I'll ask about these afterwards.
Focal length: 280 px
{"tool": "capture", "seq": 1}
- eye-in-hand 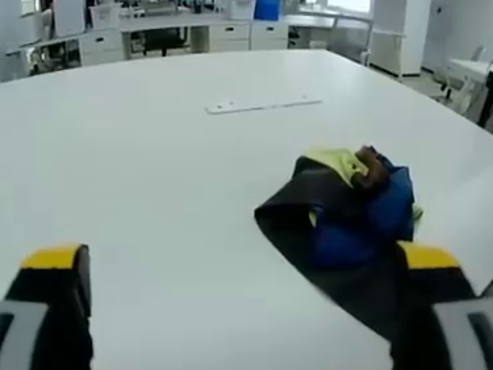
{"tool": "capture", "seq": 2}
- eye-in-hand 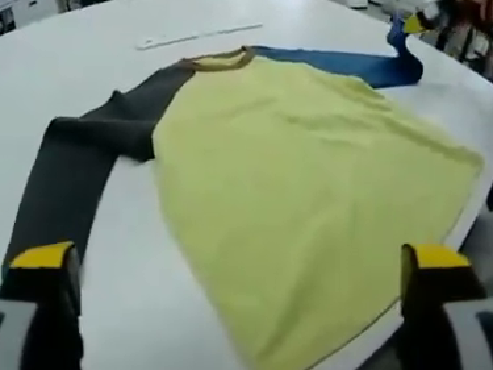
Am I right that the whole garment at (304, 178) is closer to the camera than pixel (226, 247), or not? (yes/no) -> no
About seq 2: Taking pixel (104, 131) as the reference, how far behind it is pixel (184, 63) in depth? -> 5.0 inches
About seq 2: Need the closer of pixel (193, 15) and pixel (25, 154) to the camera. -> pixel (25, 154)
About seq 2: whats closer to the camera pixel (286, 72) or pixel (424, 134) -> pixel (424, 134)
